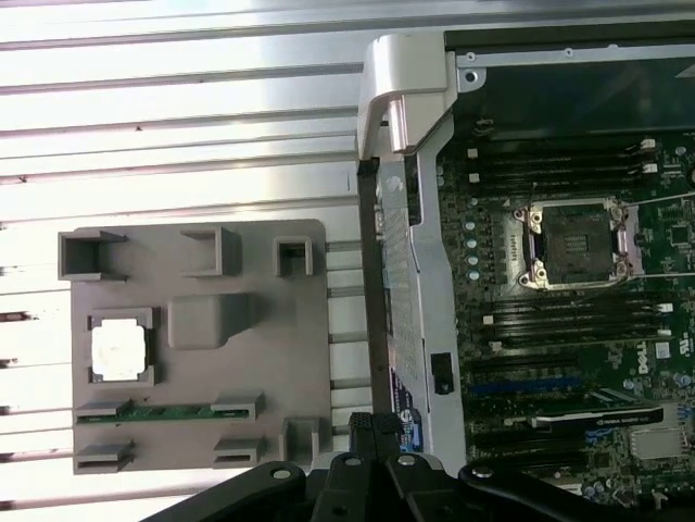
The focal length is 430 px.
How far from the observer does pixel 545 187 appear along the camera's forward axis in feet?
1.188

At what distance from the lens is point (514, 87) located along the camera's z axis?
24.7cm

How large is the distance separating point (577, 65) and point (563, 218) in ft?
0.547

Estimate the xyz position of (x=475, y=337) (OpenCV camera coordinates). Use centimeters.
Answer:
(10.7, 5.8, 35.5)

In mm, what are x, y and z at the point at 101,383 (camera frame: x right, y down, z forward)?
(-200, 95, 349)

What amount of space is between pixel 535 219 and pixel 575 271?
0.180ft

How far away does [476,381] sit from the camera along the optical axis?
35.6 centimetres

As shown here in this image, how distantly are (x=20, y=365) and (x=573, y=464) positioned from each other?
0.478 metres

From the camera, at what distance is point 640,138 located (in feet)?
1.197

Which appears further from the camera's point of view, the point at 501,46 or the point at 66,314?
the point at 66,314

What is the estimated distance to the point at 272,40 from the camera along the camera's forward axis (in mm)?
383

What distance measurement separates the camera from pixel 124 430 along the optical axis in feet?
1.183

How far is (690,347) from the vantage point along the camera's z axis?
36.2cm

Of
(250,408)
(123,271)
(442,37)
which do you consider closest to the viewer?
(442,37)

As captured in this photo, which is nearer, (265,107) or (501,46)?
(501,46)

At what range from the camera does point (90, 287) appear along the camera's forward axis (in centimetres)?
36.4

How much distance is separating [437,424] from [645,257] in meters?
0.279
